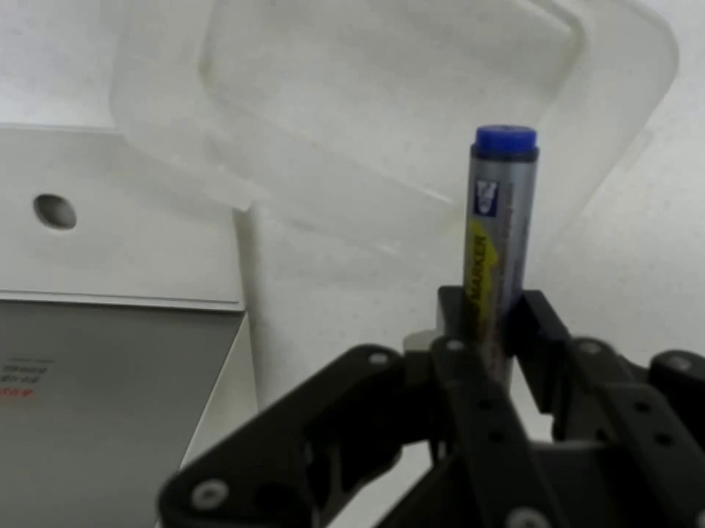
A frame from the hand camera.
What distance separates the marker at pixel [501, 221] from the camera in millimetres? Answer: Approx. 143 mm
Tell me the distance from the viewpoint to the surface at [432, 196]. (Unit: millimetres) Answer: Approx. 284 mm
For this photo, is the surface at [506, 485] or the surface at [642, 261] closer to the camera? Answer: The surface at [506, 485]
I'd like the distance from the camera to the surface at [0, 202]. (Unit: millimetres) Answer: Approx. 280 mm
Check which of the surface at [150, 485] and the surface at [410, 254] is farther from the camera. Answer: The surface at [410, 254]
